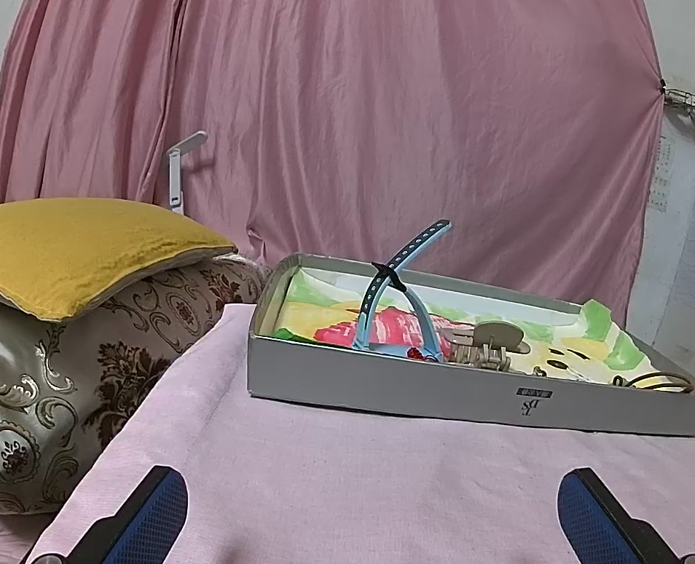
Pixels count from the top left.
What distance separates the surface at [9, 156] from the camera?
About 140.3 cm
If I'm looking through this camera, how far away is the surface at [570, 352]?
About 40.4 cm
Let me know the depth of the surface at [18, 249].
About 42.5 cm
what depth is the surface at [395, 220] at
About 137.7 cm
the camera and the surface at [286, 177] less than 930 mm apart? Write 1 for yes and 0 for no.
0
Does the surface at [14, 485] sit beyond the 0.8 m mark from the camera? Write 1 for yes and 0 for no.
0
